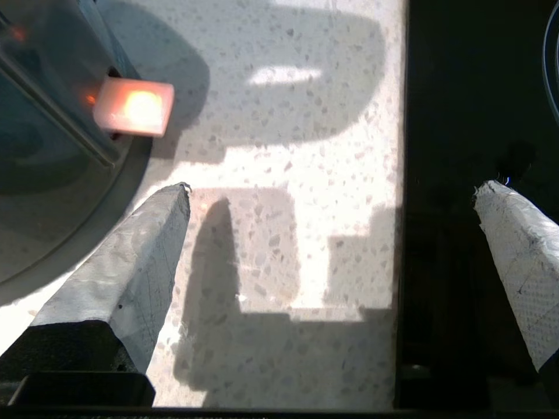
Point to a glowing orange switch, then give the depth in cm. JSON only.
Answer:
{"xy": [134, 107], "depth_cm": 12.6}

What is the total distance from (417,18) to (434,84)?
0.139 ft

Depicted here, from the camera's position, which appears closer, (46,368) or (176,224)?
(46,368)

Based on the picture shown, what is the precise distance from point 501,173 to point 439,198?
0.03 meters

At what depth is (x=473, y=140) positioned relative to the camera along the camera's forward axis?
15.9cm

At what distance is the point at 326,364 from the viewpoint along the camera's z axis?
0.13m

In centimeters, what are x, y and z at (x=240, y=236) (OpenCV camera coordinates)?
(-1.5, 1.1, 15.3)

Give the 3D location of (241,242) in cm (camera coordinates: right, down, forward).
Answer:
(-1.5, 1.3, 15.3)

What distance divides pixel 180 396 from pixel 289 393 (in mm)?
38

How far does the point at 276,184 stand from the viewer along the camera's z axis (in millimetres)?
161

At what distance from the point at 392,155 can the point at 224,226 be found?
7.8 cm

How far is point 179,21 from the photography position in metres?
0.20

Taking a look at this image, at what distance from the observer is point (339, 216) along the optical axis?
153 mm

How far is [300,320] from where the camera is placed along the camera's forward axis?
5.47 inches

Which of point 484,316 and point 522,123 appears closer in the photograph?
point 484,316

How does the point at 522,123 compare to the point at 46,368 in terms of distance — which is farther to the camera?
the point at 522,123

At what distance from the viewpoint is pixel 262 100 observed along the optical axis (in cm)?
17.9

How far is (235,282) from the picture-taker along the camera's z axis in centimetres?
14.6
